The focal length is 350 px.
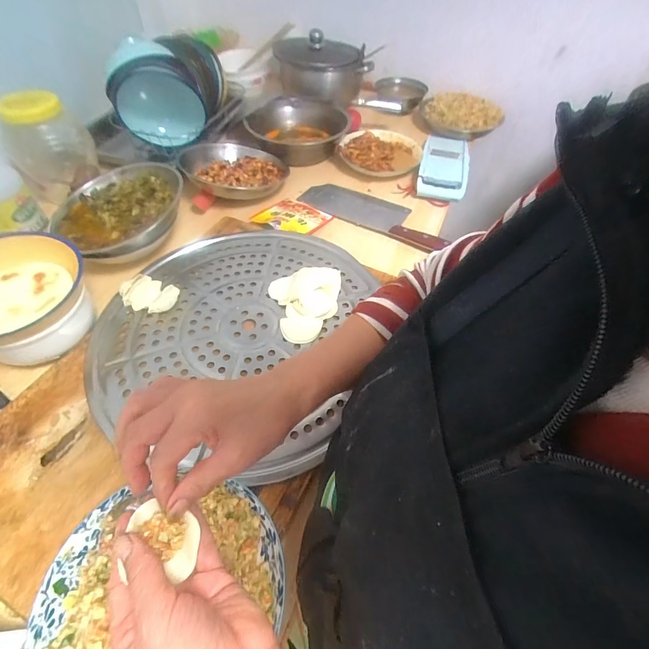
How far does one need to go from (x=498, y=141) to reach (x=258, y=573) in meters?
1.219

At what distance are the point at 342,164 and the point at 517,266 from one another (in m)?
0.725

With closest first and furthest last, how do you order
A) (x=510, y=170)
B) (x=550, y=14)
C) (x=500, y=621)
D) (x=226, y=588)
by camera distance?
(x=500, y=621) < (x=226, y=588) < (x=550, y=14) < (x=510, y=170)

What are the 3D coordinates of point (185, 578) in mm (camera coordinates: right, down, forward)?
(-95, 174, 242)

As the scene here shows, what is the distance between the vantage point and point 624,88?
86.1 centimetres

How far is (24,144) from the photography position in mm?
625

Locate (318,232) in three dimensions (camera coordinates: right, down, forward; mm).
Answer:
(-12, -175, 674)

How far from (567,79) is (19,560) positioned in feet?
4.608

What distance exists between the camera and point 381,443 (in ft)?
0.671

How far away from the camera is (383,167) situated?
79.0 cm

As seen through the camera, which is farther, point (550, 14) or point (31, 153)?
point (550, 14)

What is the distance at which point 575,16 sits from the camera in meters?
0.744

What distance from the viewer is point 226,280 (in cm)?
56.3

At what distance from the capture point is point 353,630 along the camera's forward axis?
0.604 ft

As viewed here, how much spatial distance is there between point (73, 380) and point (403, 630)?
0.474 m

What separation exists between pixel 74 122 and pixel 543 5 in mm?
966

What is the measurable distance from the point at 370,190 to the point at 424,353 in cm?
64.3

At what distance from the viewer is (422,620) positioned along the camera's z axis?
6.04 inches

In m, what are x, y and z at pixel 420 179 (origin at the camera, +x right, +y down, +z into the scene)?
(0.206, -0.312, 0.760)

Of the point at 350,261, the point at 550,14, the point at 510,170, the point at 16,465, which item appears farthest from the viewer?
the point at 510,170

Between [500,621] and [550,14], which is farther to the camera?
[550,14]

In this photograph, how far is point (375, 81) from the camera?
1.001 metres

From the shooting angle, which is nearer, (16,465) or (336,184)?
(16,465)
